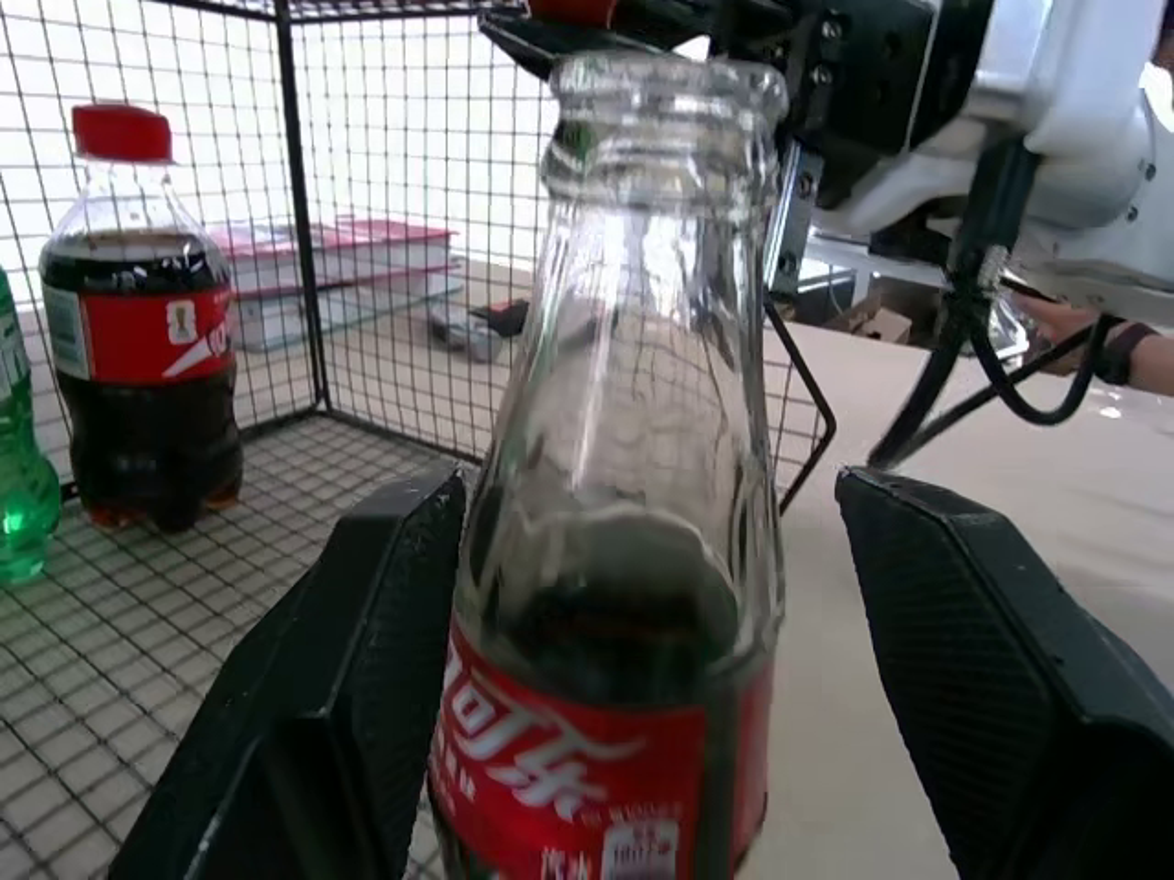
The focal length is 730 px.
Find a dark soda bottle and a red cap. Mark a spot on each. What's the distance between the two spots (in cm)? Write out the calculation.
Dark soda bottle: pixel (136, 288), depth ≈ 26.2 cm
Red cap: pixel (120, 132), depth ≈ 24.2 cm
Offset in the image plane ≈ 4.9 cm
Depth offset = 26.2 - 24.2 = 2.0 cm
Total distance = √(offset in the image plane² + depth offset²) = √(4.9² + 2.0²) = 5.3 cm
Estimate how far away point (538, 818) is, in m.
0.088
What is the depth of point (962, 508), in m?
0.080
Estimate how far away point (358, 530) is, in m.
0.078
